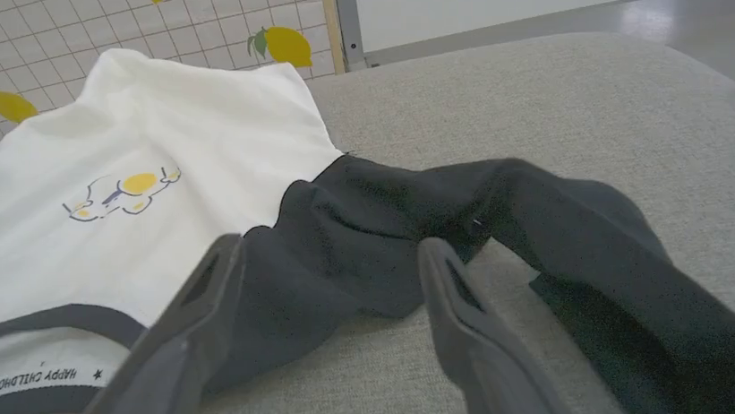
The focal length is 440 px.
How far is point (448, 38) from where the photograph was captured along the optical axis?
1.11 meters

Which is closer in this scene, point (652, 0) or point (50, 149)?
point (50, 149)

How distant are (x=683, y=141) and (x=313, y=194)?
0.23 m

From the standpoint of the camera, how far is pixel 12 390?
188mm

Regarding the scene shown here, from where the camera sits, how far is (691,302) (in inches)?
6.25

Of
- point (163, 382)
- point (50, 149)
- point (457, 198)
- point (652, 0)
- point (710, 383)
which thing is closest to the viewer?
point (163, 382)

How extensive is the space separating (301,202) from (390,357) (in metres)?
0.10

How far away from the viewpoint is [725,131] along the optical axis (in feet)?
0.97

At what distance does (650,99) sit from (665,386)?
226mm

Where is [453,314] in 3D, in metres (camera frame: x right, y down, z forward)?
(0.016, 0.021, 0.087)

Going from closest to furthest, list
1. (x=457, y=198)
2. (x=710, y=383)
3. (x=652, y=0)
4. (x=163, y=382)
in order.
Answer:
(x=163, y=382)
(x=710, y=383)
(x=457, y=198)
(x=652, y=0)

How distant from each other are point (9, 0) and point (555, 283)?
98.1cm

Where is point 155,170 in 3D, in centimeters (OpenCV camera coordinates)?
(-15.3, -2.6, 30.3)

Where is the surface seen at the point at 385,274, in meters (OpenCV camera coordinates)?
(0.008, 0.033, 0.214)

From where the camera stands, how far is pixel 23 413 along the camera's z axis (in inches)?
7.12

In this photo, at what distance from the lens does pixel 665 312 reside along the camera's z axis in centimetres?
16.4

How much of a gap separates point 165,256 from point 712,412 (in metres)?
0.25

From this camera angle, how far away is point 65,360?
0.642ft

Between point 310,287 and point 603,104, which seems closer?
point 310,287

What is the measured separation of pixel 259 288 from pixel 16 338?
129 millimetres

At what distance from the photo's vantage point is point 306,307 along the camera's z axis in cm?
19.2

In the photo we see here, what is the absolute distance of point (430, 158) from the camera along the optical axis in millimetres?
290

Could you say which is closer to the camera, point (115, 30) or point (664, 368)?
point (664, 368)
